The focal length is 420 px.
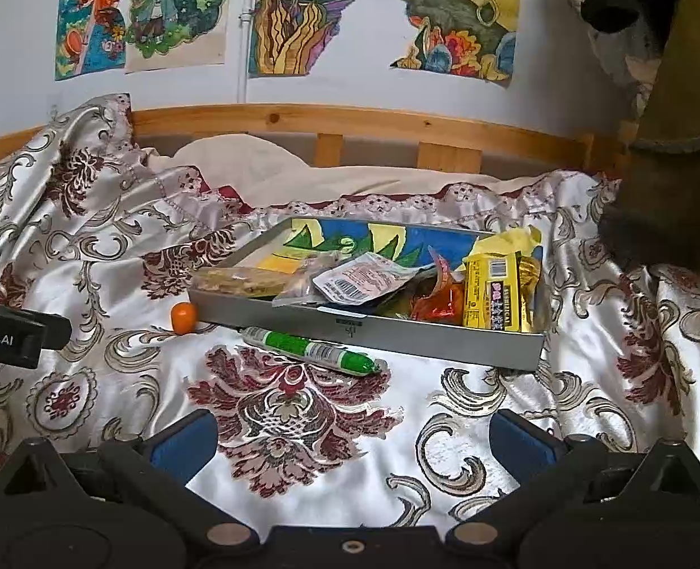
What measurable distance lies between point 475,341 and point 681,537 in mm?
290

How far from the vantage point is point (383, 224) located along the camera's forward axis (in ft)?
1.907

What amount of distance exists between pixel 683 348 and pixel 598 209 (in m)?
0.307

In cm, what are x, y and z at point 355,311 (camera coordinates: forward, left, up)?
(35.9, -0.4, -2.3)

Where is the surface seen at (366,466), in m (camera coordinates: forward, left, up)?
(0.258, -0.011, -0.119)

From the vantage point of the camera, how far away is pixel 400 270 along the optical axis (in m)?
0.468

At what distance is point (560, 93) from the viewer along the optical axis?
702 millimetres

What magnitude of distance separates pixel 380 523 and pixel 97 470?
0.580 ft

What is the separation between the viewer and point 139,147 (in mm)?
732

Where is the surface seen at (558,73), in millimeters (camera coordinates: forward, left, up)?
(687, -410, 426)

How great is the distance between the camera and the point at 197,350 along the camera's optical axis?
340 millimetres

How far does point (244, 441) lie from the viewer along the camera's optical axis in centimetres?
27.6

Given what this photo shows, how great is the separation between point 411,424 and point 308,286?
15.7 centimetres

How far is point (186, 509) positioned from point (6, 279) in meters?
0.473

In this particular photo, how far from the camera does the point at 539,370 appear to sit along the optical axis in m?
0.330

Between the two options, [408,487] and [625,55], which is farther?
[625,55]

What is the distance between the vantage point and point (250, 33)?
73.1cm

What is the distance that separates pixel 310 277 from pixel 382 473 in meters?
0.198

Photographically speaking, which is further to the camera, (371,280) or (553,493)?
(371,280)

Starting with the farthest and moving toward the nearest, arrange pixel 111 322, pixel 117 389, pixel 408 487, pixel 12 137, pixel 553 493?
1. pixel 12 137
2. pixel 111 322
3. pixel 117 389
4. pixel 408 487
5. pixel 553 493

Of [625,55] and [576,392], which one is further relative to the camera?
[625,55]

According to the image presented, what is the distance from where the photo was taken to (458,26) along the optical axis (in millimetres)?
685

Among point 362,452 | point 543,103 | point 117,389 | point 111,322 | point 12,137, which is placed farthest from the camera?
point 543,103
